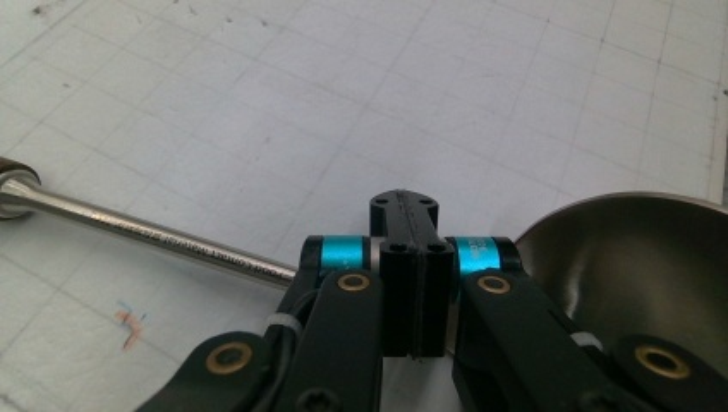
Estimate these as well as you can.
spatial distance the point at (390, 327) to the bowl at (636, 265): 0.065 m
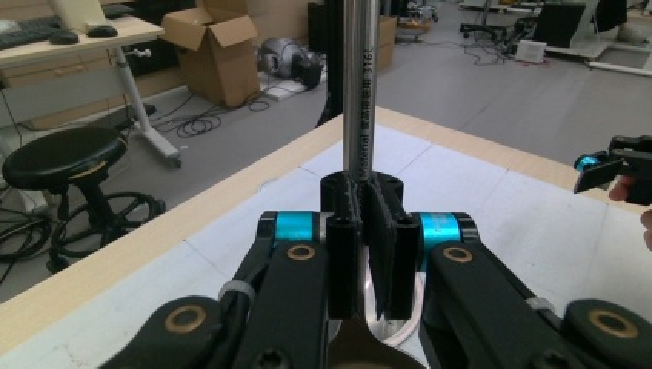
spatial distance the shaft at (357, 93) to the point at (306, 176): 0.412 m
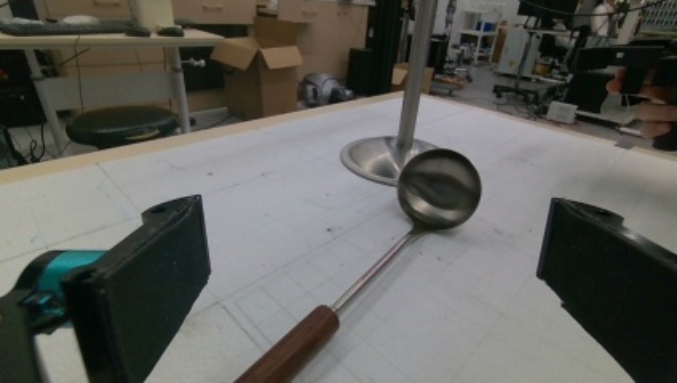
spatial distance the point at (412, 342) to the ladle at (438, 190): 0.135 m
